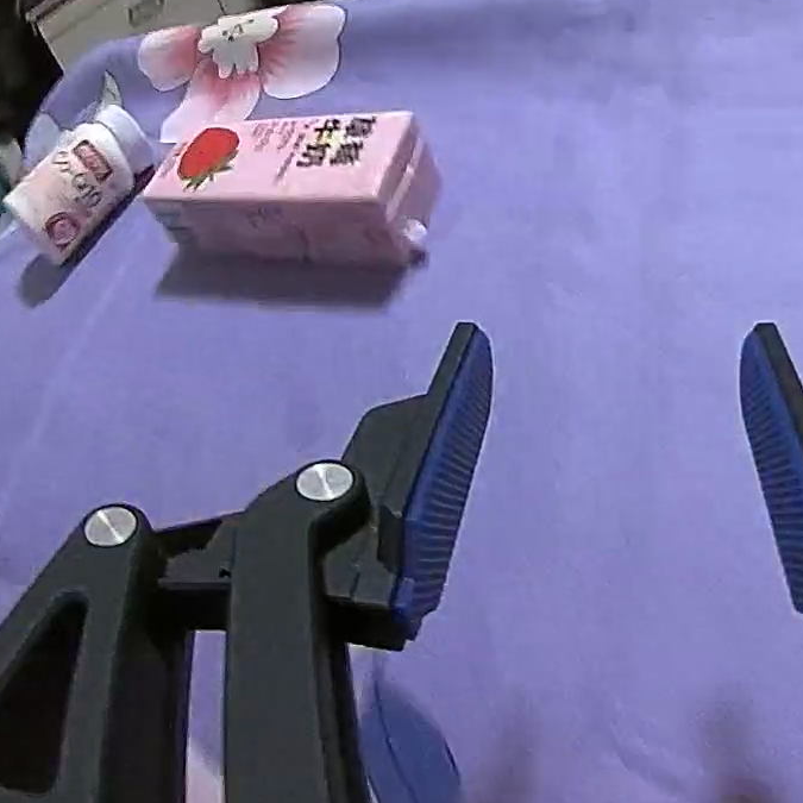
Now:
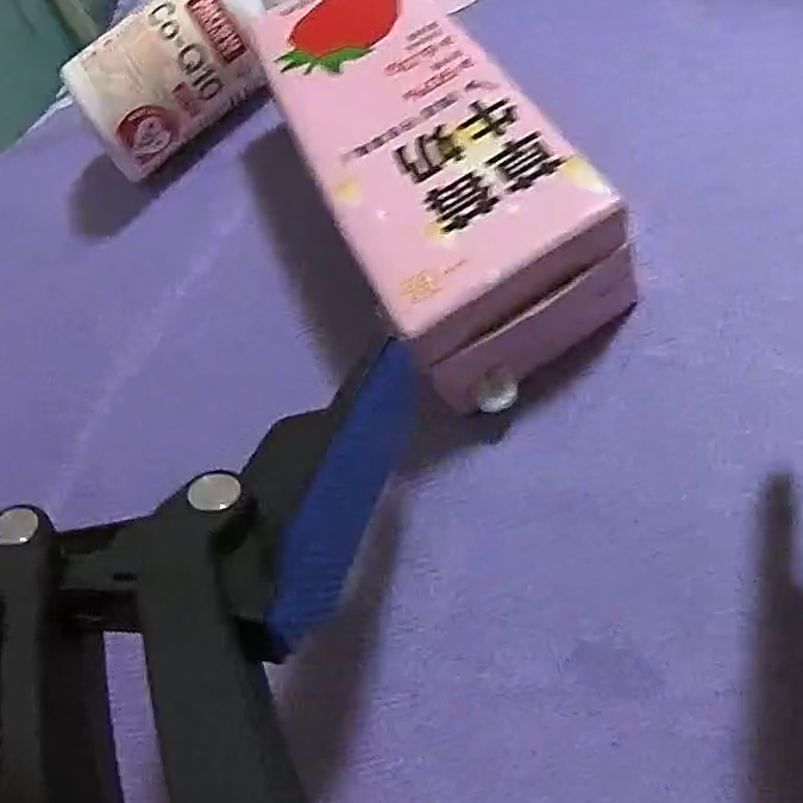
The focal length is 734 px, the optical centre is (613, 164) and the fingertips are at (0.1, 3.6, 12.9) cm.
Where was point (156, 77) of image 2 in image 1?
[62, 195]
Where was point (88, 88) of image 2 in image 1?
[24, 207]
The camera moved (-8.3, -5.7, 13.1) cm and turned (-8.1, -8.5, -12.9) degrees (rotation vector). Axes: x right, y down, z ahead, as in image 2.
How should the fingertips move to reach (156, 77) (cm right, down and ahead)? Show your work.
Match in image 1: (62, 195)
Lens distortion: too large to triangulate
Depth ~ 18.9 cm
Right of the camera ~ -13.8 cm
Down from the camera ~ -2.6 cm
Offset = (right, down, depth) - fingertips = (-13.8, -2.6, 18.9) - (0.1, 3.6, 12.9) = (-13.9, -6.2, 6.0) cm
Is that point where the fingertips would close? no
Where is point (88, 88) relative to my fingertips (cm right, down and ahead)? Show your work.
Match in image 1: (24, 207)
Lens distortion: too large to triangulate
Depth ~ 17.8 cm
Right of the camera ~ -15.8 cm
Down from the camera ~ -2.3 cm
Offset = (right, down, depth) - fingertips = (-15.8, -2.3, 17.8) - (0.1, 3.6, 12.9) = (-15.9, -5.9, 4.9) cm
Is that point where the fingertips would close? no
